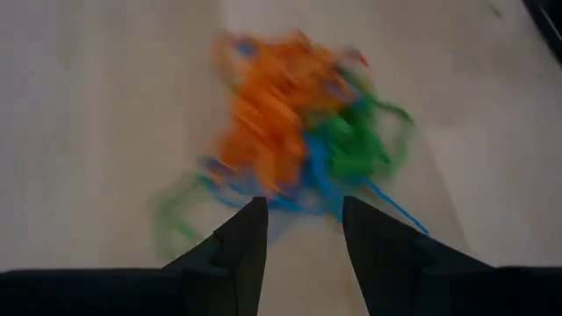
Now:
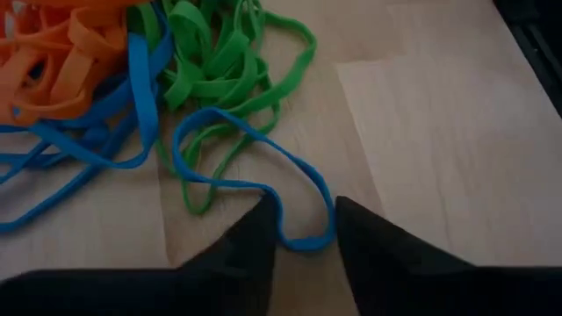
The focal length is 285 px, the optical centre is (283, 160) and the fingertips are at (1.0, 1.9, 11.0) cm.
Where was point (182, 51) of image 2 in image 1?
[336, 144]
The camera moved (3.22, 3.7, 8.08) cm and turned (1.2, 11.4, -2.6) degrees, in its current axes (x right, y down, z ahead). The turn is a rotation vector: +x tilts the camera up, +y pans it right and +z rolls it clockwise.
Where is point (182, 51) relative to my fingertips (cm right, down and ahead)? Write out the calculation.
Match in image 1: (336, 144)
Lens distortion: small
With the camera's turn undone = (336, 144) rotated by (-1.2, -11.4, 2.6) degrees = (279, 151)
Parallax in y = 151 - 51 = 100 px
Pixels from centre = 151 - 160 = -9 px
Depth = (focal length * move down - pixels from centre * move ahead) / parallax = (285 * 3.7 - (-9) * 8.08) / 100 = (1054.5 - (-72.72)) / 100 = 1127.22 / 100 = 11.3 cm
Right of the camera = (x - centre x) * depth / focal length = (182 - 283) * 11.3 / 285 = -4.0 cm
Down from the camera = (y - centre y) * depth / focal length = (51 - 160) * 11.3 / 285 = -4.3 cm
From the fingertips = (right, down, depth) - fingertips = (-4.0, -4.3, 11.3) - (1.0, 1.9, 11.0) = (-5.0, -6.2, 0.3) cm
Would closing now pinch that exact spot? no
